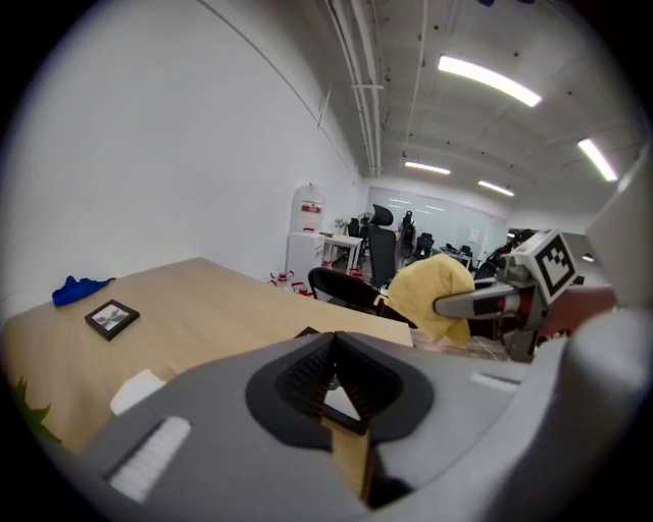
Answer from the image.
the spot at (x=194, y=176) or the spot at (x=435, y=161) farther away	The spot at (x=435, y=161)
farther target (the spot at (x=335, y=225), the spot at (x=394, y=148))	The spot at (x=394, y=148)
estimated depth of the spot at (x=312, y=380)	0.07 meters
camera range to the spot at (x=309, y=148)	1.42 meters
